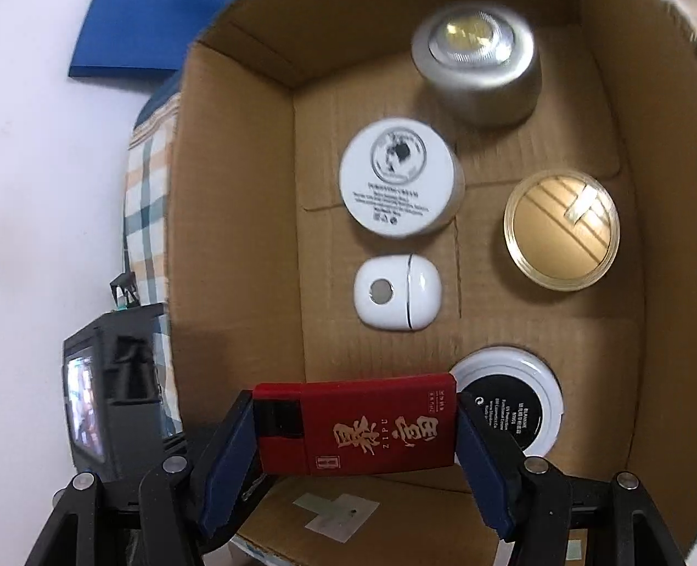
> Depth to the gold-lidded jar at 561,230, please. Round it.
14 cm
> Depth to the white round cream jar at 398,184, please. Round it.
18 cm
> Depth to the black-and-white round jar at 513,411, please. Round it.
15 cm
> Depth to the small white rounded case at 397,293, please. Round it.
20 cm
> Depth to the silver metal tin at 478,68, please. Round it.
13 cm
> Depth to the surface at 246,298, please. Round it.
22 cm
